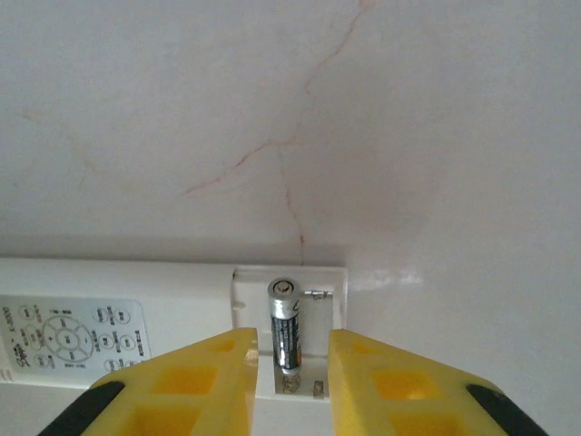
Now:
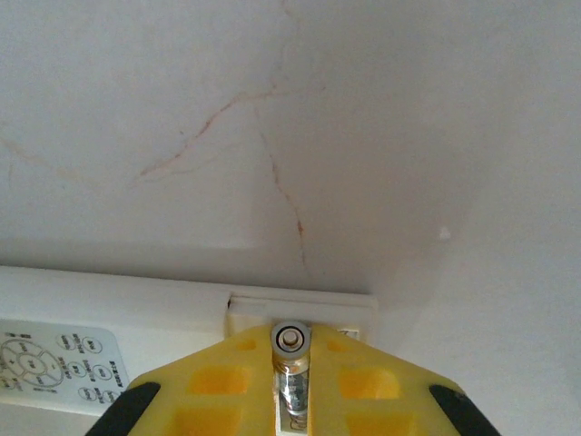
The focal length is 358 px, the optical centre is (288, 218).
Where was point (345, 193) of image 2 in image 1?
[336, 216]
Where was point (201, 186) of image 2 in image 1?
[231, 204]
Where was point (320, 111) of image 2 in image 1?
[323, 157]
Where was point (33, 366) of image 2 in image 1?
[68, 341]
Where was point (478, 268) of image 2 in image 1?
[429, 277]
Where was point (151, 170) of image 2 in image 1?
[194, 189]
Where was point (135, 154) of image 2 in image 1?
[185, 177]
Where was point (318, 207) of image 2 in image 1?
[316, 225]
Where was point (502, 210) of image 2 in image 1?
[444, 234]
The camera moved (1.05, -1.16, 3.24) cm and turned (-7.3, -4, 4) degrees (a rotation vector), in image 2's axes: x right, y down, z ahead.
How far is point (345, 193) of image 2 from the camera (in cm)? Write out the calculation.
In image 1: (336, 216)
Lens distortion: small
Corrected for the turn = (336, 216) rotated by (7.3, 4, -4) degrees = (360, 166)
Parallax in y = 166 - 193 = -27 px
Pixels from centre = 166 - 218 = -52 px
Depth = (focal length * move down - pixels from centre * move ahead) / parallax = (358 * (-1.16) - (-52) * 3.24) / (-27) = (-415.28 - (-168.48)) / (-27) = -246.8 / (-27) = 9.1 cm
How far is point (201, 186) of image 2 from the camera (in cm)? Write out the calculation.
In image 1: (231, 204)
Lens distortion: small
Corrected for the turn = (231, 204) rotated by (7.3, 4, -4) degrees = (253, 161)
Parallax in x = 253 - 201 = 52 px
Pixels from centre = 253 - 288 = -35 px
Depth = (focal length * move right - pixels from centre * move ahead) / parallax = (358 * 1.05 - (-35) * 3.24) / 52 = (375.9 - (-113.4)) / 52 = 489.3 / 52 = 9.4 cm
